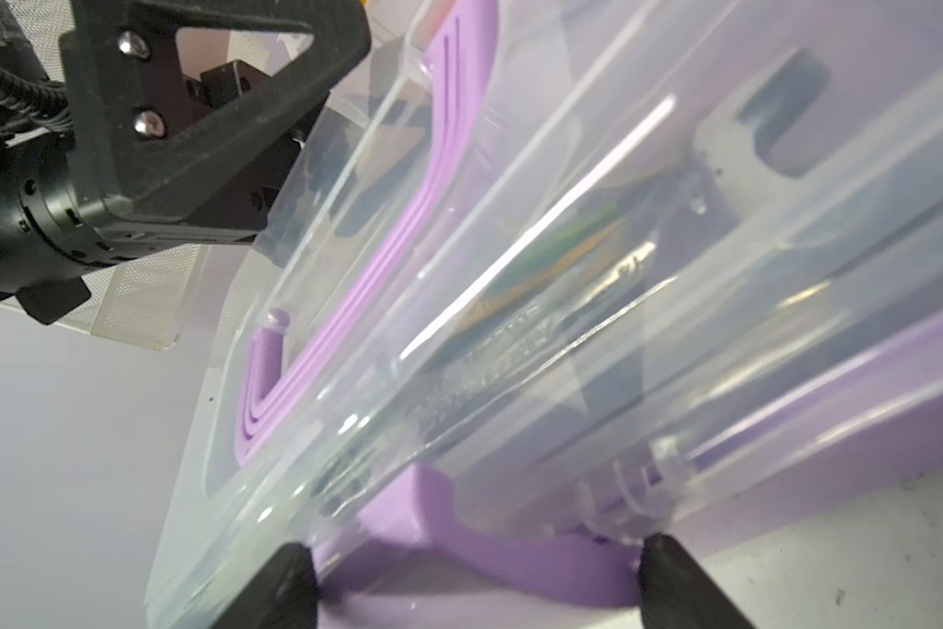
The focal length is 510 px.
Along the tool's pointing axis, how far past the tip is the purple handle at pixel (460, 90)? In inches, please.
0.8 inches from the fingertips.
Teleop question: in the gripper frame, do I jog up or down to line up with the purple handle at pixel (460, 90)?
Move up.
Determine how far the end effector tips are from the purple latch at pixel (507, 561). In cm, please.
I estimate 1.7 centimetres.
